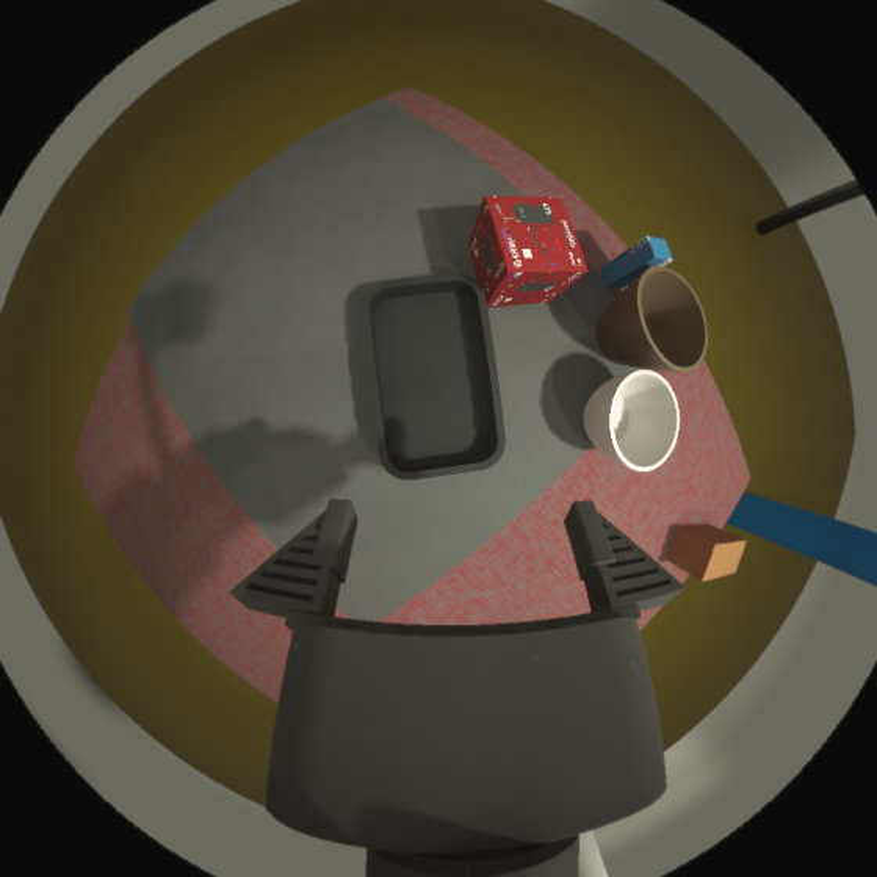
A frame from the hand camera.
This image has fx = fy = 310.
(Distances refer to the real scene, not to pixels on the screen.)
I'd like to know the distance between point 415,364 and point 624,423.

about 0.188 m

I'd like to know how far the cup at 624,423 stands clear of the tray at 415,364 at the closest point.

about 0.069 m

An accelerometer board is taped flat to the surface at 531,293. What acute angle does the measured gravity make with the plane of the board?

about 0°

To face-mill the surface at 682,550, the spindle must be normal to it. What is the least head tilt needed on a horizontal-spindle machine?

about 0°

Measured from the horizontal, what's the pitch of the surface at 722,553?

about 1°

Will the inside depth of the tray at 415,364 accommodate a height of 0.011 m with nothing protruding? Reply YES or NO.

YES

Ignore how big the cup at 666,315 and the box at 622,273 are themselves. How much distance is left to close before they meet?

about 0.009 m

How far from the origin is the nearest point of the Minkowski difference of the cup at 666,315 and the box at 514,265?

about 0.037 m

